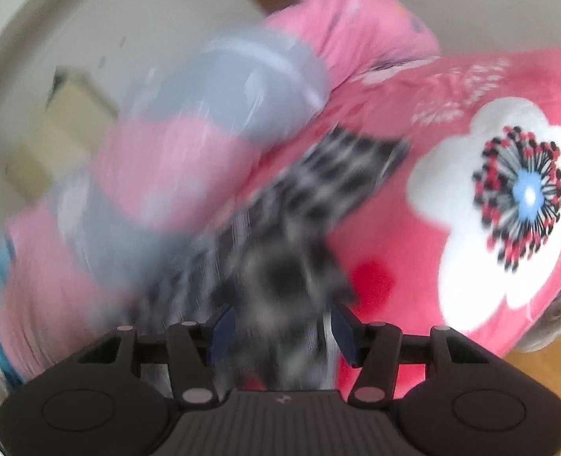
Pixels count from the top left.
Where along the depth axis is point (411,68), counting from the camera? Tell me briefly. -> Roughly 0.481 metres from the viewpoint.
Which is the more faraway one, point (127,161) or point (528,297)? Answer in a sentence. -> I'd go with point (127,161).
Along the viewing direction, how far away is point (389,49)? Tell me briefly. -> Roughly 0.556 metres.
What's the camera's distance to point (222,136)? Tell me briefly. -> Estimated at 0.468 metres.
